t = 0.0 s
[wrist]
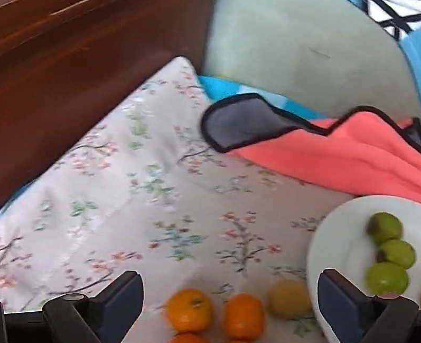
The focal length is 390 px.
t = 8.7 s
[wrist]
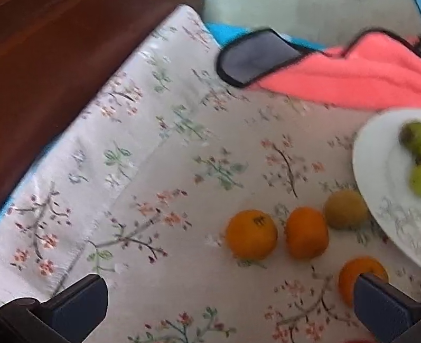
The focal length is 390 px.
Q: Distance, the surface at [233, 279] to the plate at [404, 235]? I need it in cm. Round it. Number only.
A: 12
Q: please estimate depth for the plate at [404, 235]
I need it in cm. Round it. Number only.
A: 24
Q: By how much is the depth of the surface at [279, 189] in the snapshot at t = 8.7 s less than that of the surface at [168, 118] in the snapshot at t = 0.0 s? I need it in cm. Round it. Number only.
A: 9
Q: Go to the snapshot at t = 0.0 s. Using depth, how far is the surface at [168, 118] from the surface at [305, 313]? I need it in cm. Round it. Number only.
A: 22
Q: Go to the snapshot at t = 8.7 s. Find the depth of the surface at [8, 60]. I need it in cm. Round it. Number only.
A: 20
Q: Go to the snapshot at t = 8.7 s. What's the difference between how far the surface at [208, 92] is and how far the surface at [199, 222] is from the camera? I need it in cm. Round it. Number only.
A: 11
